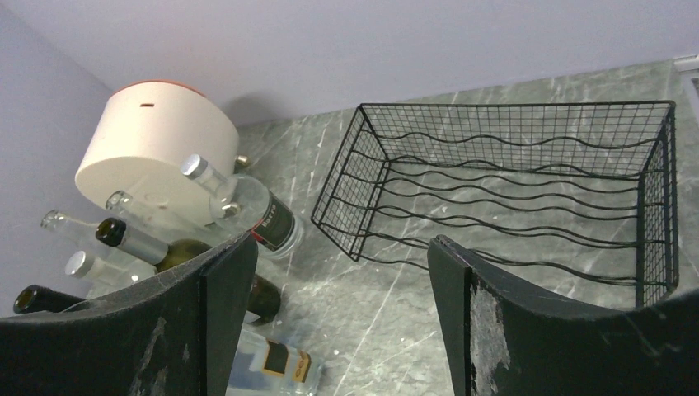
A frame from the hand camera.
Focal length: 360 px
**Question:** A tight bounding box around the dark bottle @ (37, 299) must grow to also include the wine bottle @ (246, 209). Which side edge has to be pushed outward, the left or right one?
Options: right | left
**Answer:** right

**Question:** If this photo were mirrored by mistake, on which side of the wine bottle @ (246, 209) would the dark bottle @ (37, 299) appear, right or left?
Options: right | left
**Answer:** right

**Question:** Measuring in pixels up from the bottom edge of the photo, is the wine bottle @ (246, 209) at a greater height than the dark bottle @ (37, 299)?
Options: yes | no
**Answer:** yes

